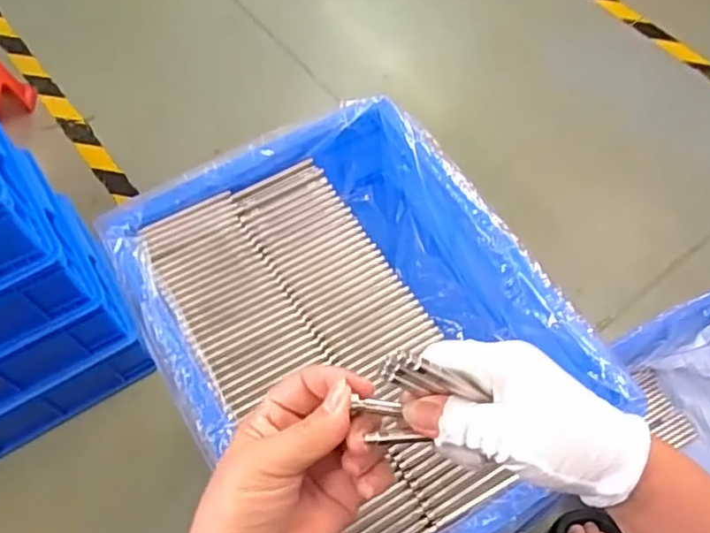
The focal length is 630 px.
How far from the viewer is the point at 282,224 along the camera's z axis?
0.612 m

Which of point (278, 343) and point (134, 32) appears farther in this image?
point (134, 32)

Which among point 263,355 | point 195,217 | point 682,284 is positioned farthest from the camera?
point 682,284

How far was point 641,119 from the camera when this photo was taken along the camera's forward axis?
1.048 metres

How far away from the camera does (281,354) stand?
53.5 cm

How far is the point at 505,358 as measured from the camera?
31.9 centimetres

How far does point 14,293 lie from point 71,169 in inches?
20.55

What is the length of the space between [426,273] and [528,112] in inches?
23.74

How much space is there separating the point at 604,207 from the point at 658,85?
28.3 centimetres

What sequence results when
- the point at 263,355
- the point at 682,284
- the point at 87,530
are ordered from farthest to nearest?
1. the point at 682,284
2. the point at 87,530
3. the point at 263,355

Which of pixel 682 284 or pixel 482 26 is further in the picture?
pixel 482 26

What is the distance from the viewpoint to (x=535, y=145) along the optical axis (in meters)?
1.077

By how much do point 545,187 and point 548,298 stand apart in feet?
1.833

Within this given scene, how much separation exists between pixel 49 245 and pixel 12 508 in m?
0.400

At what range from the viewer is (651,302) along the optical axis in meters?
0.980

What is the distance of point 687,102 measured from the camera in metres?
1.064

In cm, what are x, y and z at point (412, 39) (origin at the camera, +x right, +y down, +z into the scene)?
(12.8, -49.1, 139.0)

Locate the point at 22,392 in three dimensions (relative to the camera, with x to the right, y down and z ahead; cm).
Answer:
(-42.5, 16.3, 84.4)

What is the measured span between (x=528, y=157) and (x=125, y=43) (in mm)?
922

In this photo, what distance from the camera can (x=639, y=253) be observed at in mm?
977

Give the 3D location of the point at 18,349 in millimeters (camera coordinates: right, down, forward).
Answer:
(-406, 102, 799)

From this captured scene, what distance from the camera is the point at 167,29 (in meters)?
1.423

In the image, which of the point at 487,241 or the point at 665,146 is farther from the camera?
the point at 665,146
